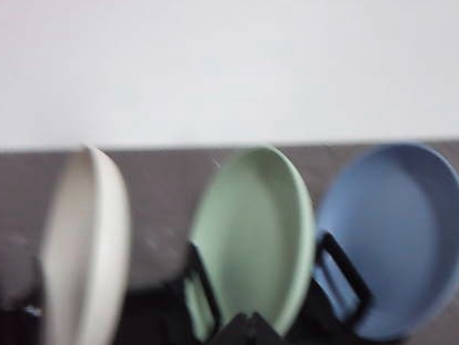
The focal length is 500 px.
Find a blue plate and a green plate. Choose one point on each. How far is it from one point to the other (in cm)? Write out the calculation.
Blue plate: at (396, 209), depth ≈ 51.9 cm
Green plate: at (252, 237), depth ≈ 47.4 cm
Gap in the image plane ≈ 15.0 cm
Depth gap = 51.9 - 47.4 = 4.5 cm
Straight-line distance = √(gap in the image plane² + depth gap²) = √(15.0² + 4.5²) = 15.7 cm
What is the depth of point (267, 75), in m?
0.76
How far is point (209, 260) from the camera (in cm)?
50.6
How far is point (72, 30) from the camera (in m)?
0.63
